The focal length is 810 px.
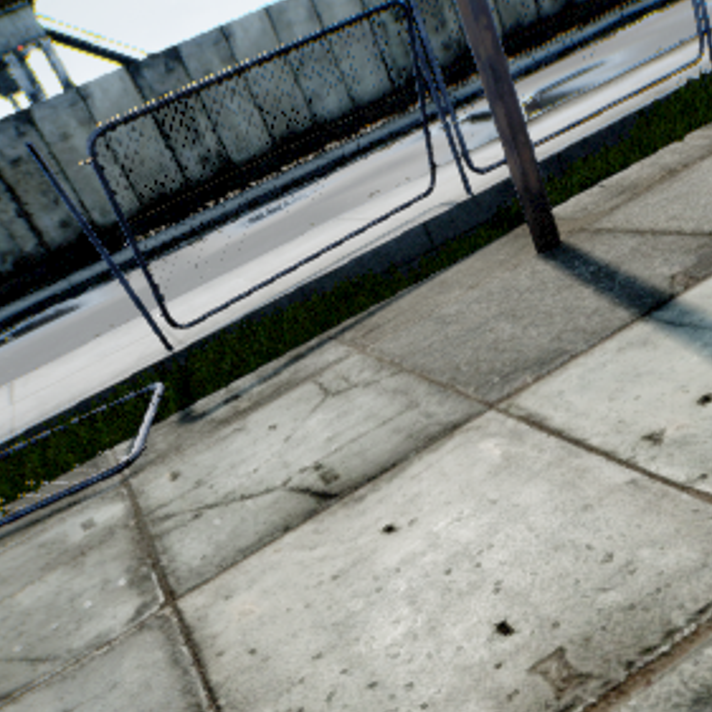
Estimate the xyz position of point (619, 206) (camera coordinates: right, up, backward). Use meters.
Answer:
(2.16, 1.17, -6.70)

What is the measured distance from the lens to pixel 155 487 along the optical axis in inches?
209

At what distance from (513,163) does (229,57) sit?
17.0 metres

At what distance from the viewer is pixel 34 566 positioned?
16.2ft

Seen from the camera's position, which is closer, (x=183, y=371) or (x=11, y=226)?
(x=183, y=371)

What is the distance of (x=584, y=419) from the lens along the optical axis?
3722 mm

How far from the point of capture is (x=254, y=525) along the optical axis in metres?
4.18

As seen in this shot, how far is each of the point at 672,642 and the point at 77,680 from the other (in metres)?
2.59

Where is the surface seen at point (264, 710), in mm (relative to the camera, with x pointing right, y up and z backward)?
(-324, -1271, -2767)

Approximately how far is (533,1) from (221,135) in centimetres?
965

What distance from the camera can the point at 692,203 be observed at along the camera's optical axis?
5.96 meters

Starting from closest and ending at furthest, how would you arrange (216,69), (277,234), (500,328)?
1. (500,328)
2. (277,234)
3. (216,69)

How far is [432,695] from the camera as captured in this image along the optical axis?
247cm

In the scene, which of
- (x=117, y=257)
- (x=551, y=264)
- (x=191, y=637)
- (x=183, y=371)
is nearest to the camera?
(x=191, y=637)

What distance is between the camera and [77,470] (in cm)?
636

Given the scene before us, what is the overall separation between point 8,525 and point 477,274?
3.93 m

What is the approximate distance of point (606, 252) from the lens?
228 inches

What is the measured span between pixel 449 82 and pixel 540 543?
22.3m

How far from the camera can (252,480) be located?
15.6ft

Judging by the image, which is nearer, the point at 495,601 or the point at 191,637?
the point at 495,601

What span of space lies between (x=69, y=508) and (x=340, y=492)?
2.43m

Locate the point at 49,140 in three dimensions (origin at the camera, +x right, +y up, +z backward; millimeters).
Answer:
(-6832, 4634, -20671)
